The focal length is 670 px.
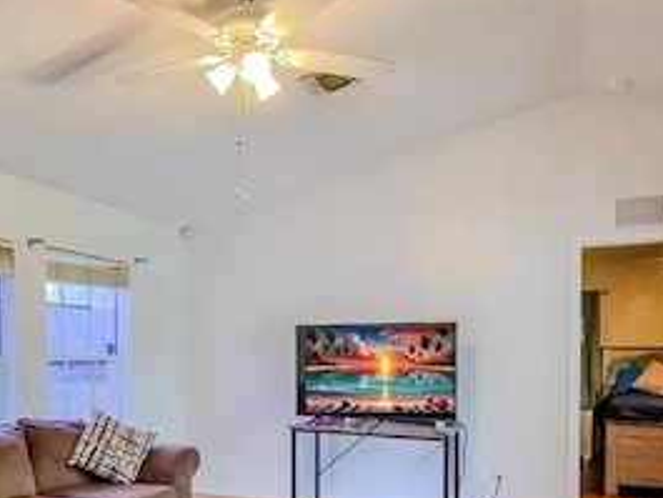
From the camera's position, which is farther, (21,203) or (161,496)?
(21,203)

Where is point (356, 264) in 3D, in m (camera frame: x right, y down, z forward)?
(0.17, 0.16, 5.39)

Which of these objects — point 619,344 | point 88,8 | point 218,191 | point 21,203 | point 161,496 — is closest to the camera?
point 88,8

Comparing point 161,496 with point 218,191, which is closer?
point 161,496

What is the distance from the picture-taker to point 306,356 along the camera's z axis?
5065 mm

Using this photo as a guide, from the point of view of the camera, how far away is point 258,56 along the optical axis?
274 centimetres

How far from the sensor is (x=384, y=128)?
4827 millimetres

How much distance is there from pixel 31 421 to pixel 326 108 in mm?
2626

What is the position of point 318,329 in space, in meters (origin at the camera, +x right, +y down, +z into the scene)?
(-0.11, 0.64, 5.08)

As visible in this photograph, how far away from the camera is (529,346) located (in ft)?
15.8

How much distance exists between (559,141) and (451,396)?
74.6 inches

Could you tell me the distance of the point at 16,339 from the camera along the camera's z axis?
4186 millimetres

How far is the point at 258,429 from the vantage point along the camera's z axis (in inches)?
218

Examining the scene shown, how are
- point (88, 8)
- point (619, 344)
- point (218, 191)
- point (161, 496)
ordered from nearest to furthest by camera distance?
1. point (88, 8)
2. point (161, 496)
3. point (218, 191)
4. point (619, 344)

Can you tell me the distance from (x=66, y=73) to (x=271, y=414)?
3189mm

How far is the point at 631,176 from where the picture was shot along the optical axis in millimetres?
4789

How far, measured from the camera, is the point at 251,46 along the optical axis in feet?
8.91

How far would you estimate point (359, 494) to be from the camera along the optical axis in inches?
201

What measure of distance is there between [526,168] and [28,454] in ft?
12.5

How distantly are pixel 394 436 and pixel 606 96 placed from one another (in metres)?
2.67

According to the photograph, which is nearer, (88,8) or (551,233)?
(88,8)

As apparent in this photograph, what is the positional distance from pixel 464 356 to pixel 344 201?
1.55 m

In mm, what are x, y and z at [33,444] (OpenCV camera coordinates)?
(-1743, 1139, 3634)
